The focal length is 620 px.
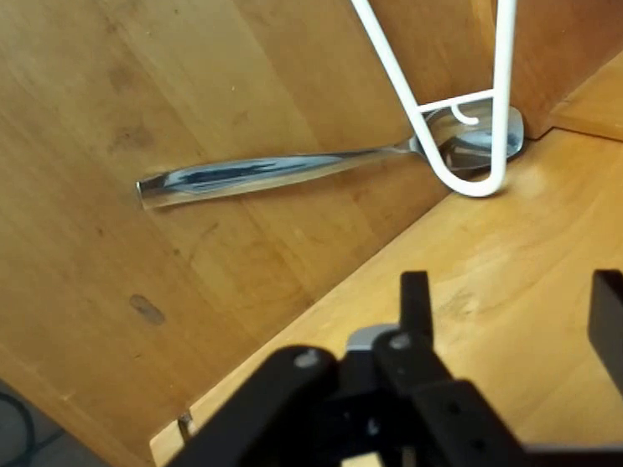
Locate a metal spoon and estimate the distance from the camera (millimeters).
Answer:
[267, 171], 306 millimeters

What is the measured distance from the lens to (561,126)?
342 millimetres

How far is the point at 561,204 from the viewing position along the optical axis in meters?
0.293

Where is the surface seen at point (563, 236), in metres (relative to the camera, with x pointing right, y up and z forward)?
(0.118, -0.001, 0.275)

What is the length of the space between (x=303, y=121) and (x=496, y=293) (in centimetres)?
12.8

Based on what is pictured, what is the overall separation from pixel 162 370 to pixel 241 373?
39 millimetres

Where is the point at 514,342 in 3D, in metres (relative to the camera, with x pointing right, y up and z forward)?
(0.083, -0.045, 0.243)

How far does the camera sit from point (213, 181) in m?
0.300

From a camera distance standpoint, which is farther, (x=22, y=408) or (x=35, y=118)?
(x=22, y=408)

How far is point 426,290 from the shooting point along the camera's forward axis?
149 millimetres

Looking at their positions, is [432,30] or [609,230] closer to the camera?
[609,230]

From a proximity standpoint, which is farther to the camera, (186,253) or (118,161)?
(186,253)

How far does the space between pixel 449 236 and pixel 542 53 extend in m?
0.119

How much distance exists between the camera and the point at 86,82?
10.81 inches

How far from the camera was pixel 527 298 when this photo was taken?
0.257 m

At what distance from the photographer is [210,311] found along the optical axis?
324 millimetres

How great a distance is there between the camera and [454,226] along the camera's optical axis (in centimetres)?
33.1

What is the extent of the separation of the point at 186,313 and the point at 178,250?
0.033 meters
